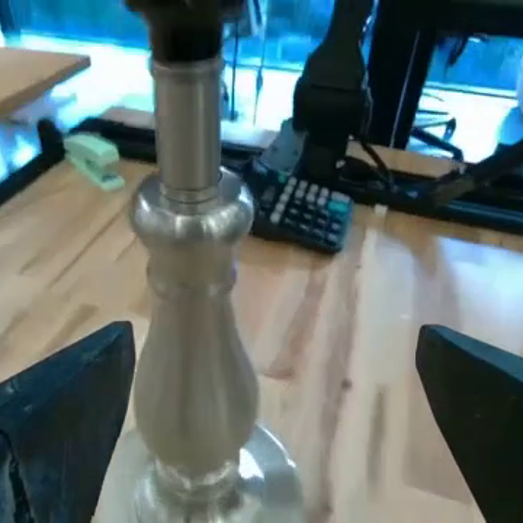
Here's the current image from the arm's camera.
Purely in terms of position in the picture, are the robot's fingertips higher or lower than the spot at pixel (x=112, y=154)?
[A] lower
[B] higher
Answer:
A
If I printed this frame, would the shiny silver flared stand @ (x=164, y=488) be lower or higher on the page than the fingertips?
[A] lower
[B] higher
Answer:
A
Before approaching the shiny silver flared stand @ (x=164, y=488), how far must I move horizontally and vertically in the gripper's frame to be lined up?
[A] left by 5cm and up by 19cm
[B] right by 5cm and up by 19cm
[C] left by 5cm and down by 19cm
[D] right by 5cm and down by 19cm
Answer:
C
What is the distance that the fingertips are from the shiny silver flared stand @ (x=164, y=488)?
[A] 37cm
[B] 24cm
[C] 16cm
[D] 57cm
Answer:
B
